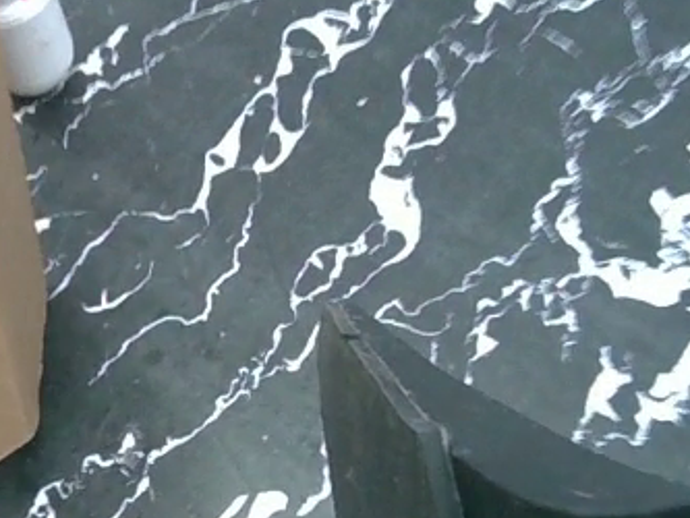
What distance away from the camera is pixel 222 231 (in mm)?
304

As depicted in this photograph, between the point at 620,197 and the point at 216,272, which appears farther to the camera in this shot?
the point at 620,197

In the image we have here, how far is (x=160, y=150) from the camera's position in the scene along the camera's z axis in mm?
317

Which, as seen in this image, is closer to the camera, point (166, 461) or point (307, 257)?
point (166, 461)

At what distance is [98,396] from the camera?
275mm

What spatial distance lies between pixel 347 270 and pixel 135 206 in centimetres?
7.6

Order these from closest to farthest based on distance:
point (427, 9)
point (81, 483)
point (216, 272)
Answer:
point (81, 483)
point (216, 272)
point (427, 9)

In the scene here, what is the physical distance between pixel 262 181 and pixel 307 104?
3.7 cm

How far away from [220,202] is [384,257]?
0.193 ft

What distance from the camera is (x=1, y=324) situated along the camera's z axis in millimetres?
207

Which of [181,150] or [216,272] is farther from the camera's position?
[181,150]

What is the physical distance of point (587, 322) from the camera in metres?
0.296

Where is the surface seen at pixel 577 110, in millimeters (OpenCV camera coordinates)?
(80, -53, 333)

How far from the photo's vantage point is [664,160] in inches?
12.82

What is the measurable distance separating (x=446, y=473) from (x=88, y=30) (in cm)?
30.2

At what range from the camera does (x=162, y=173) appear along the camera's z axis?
31.3cm

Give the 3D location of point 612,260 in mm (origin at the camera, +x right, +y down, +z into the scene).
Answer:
(84, 0, 307)

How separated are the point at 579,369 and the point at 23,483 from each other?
0.563 ft

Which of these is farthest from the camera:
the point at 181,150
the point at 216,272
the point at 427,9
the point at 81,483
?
the point at 427,9

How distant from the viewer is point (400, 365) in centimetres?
11.3

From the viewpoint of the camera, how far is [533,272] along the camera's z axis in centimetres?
30.3

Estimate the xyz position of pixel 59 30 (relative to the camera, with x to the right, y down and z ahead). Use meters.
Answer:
(-0.100, -0.080, 0.300)

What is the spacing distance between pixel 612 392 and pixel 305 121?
0.442ft
